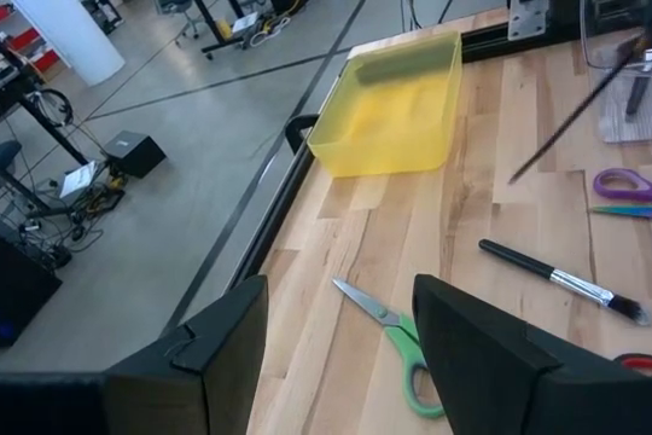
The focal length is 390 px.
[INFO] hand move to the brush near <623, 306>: right by 23.6 cm; down by 11.0 cm; forward by 16.5 cm
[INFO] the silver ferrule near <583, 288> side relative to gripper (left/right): right
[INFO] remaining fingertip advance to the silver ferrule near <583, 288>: 18.7 cm
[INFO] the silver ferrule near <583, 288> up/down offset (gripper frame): down by 10.6 cm
